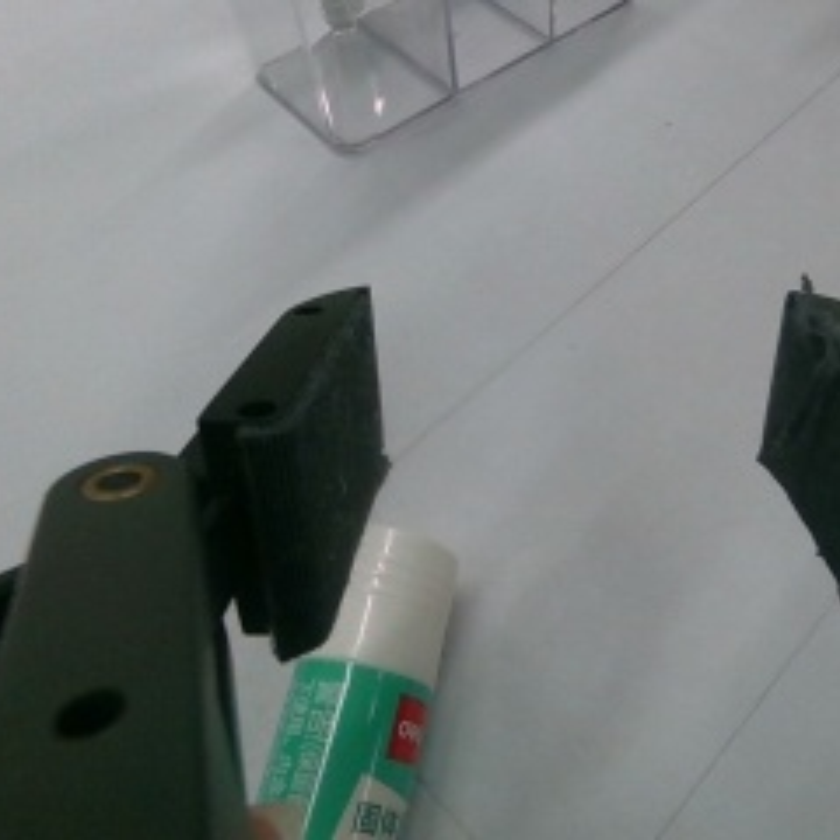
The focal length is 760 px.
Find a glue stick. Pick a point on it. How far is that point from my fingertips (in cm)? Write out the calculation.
Where the fingertips would meet: at (558, 387), depth ≈ 10.8 cm
Glue stick: at (348, 743), depth ≈ 12.3 cm
Ahead = object depth - fingertip depth = 12.3 - 10.8 = 1.5 cm
Right of the fingertips ≈ -3.3 cm
Down from the fingertips ≈ 5.7 cm
Total distance = √(ahead² + right² + down²) = √(1.5² + (-3.3)² + 5.7²) = 6.8 cm
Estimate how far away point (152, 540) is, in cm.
7.0
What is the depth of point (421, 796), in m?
0.139
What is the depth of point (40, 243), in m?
0.215
